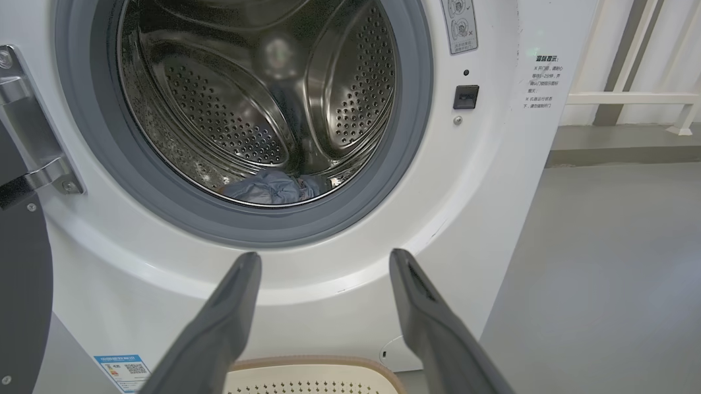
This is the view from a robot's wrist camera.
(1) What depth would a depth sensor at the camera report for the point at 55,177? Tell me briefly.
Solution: Around 27.6 cm.
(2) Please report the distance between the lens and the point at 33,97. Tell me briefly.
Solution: The camera is 24.9 cm from the point at 33,97.
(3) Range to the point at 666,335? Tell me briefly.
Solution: Depth: 59.1 cm.
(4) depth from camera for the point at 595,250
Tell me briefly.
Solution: I'd say 80.0 cm.
